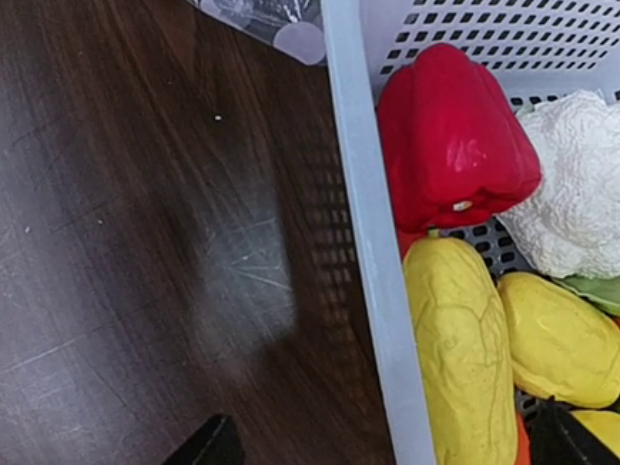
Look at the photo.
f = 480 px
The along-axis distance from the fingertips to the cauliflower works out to 14 centimeters.
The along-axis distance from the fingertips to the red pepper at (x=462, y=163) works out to 12 centimeters.
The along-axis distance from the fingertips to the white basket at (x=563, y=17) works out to 20 centimeters.
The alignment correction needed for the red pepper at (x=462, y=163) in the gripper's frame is 3 centimeters right and 2 centimeters up.
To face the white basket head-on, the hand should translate 10 centimeters right and 7 centimeters up.
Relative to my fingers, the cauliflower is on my right.
